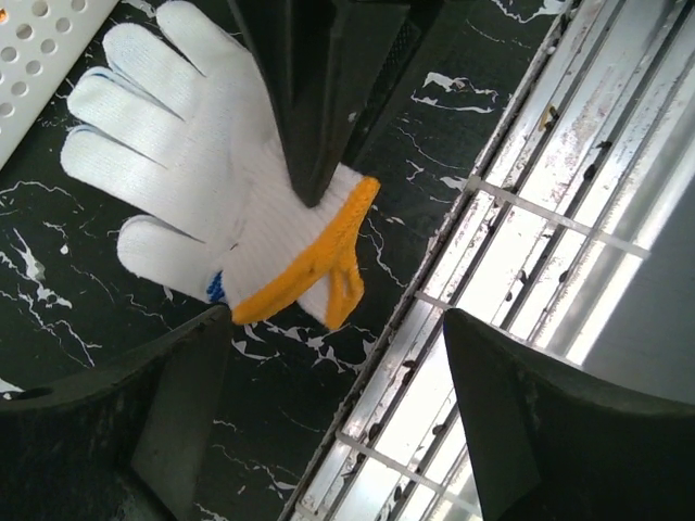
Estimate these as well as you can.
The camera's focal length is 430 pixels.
<question>How much reach is still needed along the approach axis to get level with the white dotted glove at [177, 140]?
1: 13 cm 2: 8 cm</question>
<answer>1</answer>
<question>how far left or right do the fingers have to go to be in line with the white dotted glove at [177, 140]
1: 9 cm to the left 2: 9 cm to the right</question>
<answer>1</answer>
